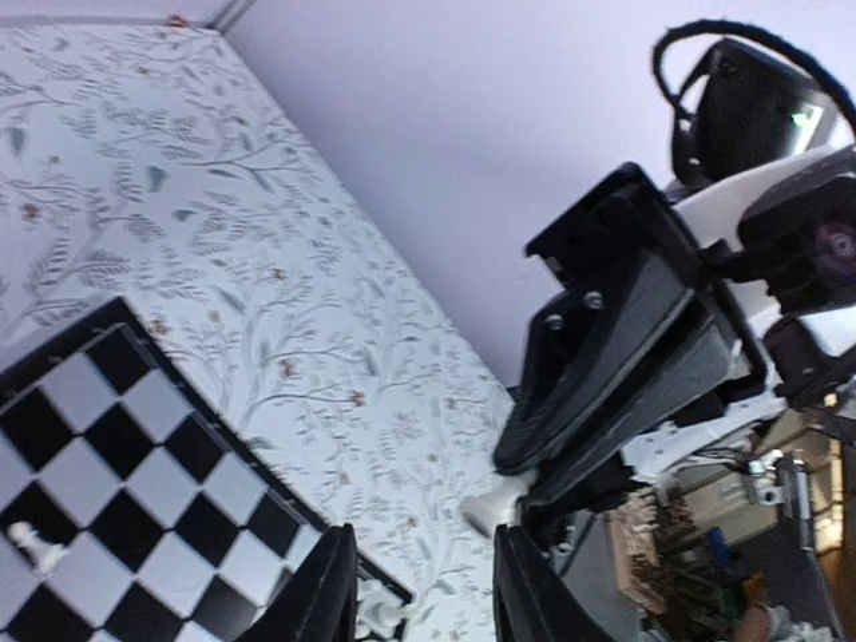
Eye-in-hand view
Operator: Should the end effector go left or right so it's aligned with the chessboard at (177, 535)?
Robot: left
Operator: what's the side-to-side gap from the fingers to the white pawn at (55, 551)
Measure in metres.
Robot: 0.152 metres to the left
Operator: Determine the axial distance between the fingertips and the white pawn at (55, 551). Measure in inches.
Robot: around 0.4 inches
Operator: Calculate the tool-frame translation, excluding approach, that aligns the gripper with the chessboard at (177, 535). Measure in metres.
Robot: 0.122 metres to the left and 0.090 metres down
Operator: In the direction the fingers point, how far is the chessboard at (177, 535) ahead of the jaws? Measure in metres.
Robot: around 0.057 metres
